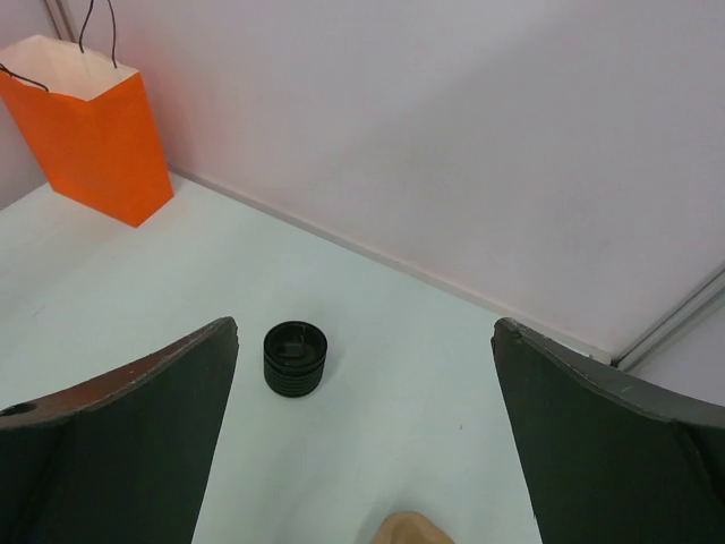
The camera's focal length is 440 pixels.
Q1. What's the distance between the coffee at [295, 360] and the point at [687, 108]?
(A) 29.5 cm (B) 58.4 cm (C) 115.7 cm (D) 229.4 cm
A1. (B) 58.4 cm

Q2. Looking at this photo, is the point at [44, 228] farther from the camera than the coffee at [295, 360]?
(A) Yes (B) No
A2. (A) Yes

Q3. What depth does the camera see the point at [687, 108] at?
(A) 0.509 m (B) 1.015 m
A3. (A) 0.509 m

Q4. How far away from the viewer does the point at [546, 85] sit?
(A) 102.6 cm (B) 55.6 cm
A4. (B) 55.6 cm

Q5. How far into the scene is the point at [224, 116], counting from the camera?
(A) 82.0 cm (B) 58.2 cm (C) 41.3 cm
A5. (A) 82.0 cm

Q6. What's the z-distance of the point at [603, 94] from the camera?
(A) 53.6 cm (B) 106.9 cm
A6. (A) 53.6 cm

